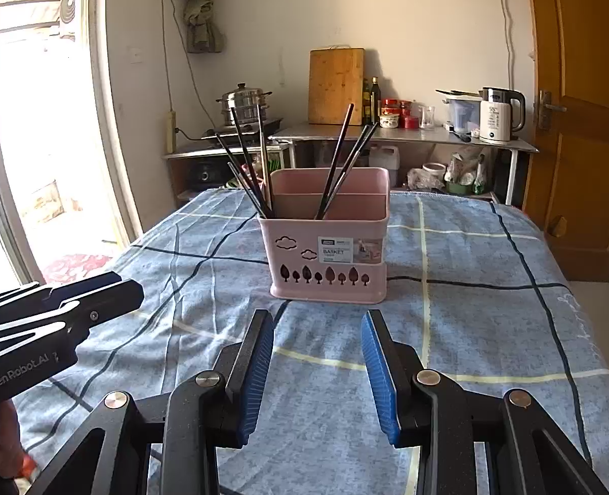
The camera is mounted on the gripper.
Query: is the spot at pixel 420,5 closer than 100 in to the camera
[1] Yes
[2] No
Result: 1
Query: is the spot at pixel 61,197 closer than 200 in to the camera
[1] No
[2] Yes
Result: 2
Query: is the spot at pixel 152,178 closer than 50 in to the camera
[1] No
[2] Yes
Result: 1
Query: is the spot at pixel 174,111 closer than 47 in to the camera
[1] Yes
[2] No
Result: 2
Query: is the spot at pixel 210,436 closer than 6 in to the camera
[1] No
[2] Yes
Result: 2
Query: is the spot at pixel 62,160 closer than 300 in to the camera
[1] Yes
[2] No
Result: 1
